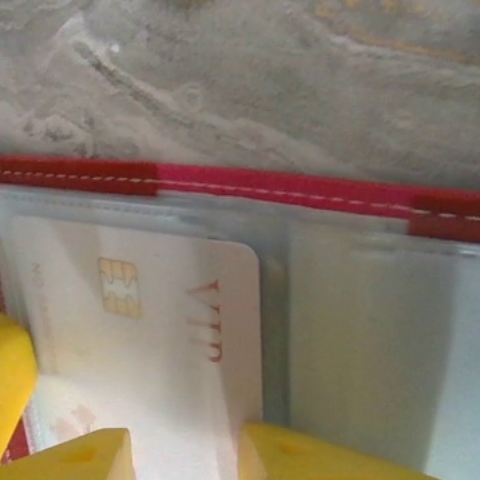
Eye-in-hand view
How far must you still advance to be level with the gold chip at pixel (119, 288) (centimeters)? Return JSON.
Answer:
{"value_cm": 1.7}
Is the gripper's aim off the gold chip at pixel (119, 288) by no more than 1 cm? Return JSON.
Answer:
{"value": false}
